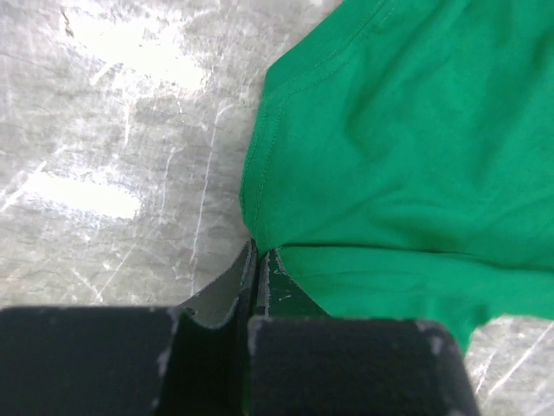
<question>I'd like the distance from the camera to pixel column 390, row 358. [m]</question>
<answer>0.031</answer>
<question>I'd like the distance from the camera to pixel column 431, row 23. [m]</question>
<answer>0.208</answer>
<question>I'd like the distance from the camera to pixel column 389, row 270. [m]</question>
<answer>0.245</answer>
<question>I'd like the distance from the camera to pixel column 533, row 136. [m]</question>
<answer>0.246</answer>
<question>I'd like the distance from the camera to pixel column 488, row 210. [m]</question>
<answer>0.254</answer>
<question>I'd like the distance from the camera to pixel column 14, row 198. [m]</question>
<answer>0.178</answer>
